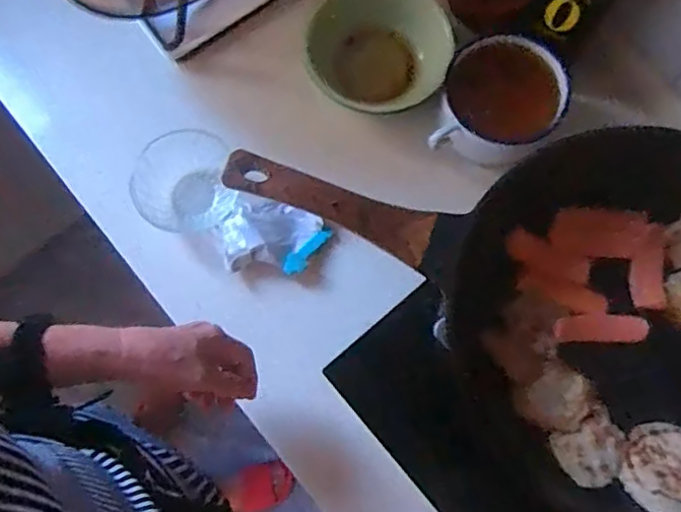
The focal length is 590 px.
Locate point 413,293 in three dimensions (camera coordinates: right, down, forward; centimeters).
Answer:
(8.1, 4.1, 66.5)

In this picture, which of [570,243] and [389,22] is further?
[389,22]

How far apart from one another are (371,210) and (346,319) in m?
0.20

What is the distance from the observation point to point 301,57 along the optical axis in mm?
743

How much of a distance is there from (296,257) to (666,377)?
1.276 feet

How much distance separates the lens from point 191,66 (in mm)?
763

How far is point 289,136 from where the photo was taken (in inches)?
28.07

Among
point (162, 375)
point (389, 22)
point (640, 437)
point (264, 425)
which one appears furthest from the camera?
point (389, 22)

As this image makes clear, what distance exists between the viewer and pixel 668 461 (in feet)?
1.82

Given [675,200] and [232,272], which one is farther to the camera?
[232,272]

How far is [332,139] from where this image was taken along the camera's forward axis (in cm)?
71.6

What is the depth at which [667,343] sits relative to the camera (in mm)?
588

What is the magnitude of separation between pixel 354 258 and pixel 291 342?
0.12 metres

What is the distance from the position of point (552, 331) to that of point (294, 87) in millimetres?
409

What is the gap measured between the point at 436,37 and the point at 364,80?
11.0 cm

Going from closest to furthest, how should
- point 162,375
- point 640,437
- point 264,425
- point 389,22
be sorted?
point 162,375 < point 640,437 < point 264,425 < point 389,22

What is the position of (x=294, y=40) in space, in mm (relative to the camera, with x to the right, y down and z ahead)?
(-58, -272, 745)

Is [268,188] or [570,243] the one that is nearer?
[268,188]

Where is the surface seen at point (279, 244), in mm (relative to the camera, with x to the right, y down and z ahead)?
(-70, -13, 674)

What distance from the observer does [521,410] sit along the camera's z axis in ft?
1.87

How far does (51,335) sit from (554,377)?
0.45m

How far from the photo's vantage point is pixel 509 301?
590mm

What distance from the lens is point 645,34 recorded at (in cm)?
66.0
